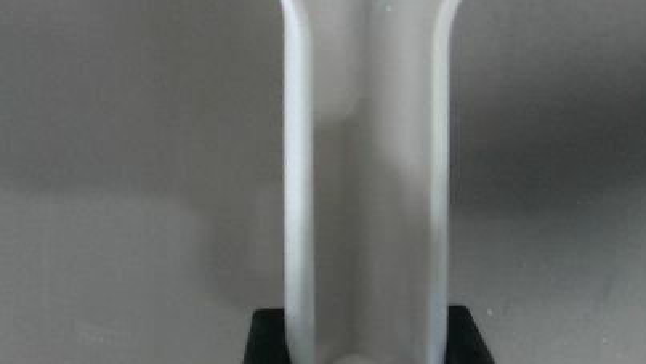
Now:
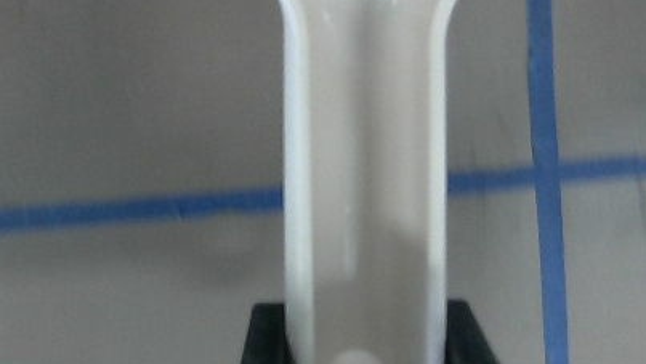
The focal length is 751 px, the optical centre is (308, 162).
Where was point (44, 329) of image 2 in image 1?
out of view
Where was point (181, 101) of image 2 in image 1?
out of view
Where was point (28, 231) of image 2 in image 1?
out of view
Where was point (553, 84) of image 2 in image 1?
out of view
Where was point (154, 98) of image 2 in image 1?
out of view
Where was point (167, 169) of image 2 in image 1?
out of view
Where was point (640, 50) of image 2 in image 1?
out of view
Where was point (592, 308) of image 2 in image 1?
out of view
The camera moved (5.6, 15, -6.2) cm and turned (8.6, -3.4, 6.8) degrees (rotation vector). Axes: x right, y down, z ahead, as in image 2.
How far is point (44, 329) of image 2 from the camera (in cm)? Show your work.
In image 1: out of view, so can't triangulate
Estimated depth ≈ 28.9 cm
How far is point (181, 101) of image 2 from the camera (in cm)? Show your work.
In image 1: out of view, so can't triangulate
Estimated depth ≈ 28.2 cm
